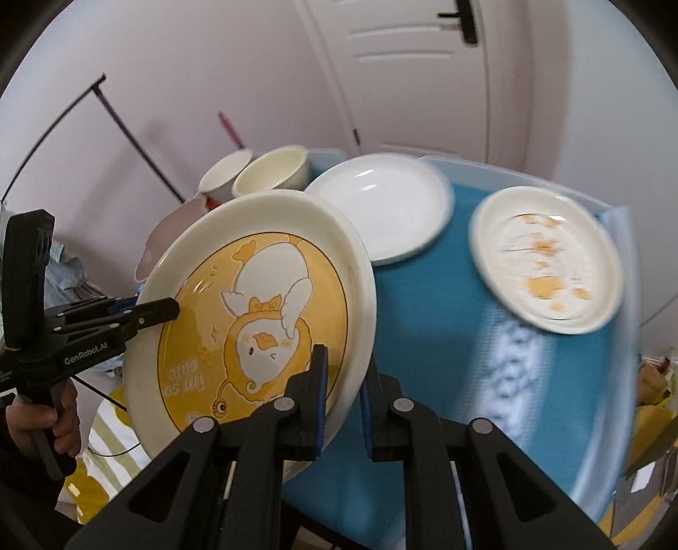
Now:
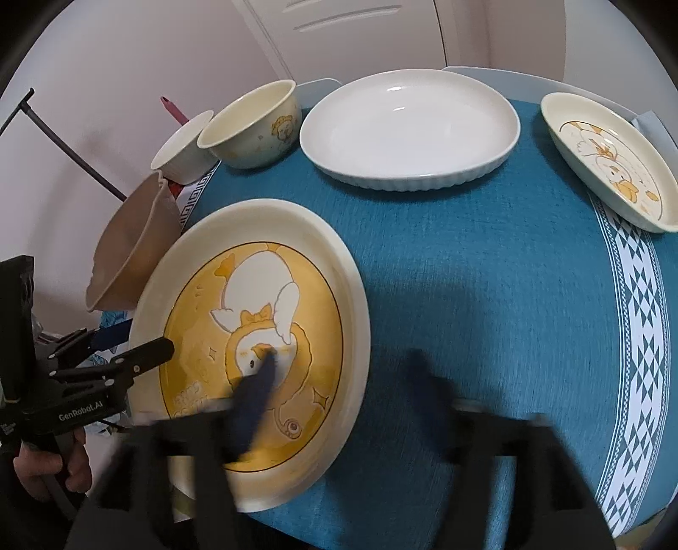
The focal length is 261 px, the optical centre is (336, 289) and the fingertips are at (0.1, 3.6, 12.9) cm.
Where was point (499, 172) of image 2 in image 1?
[420, 258]
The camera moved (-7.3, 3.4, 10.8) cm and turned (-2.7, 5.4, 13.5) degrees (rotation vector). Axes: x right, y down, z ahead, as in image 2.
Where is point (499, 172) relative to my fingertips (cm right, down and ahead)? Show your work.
Match in image 1: (420, 258)
Lens distortion: too large to triangulate
Depth by eye ≈ 14.4 cm
Right of the camera ≈ 11.5 cm
Down from the camera ≈ -8.3 cm
From the fingertips = (right, down, depth) − fingertips = (11.5, -8.3, 14.4) − (0.1, 3.6, 12.9) = (11.4, -11.9, 1.5) cm
Between the fingers? no
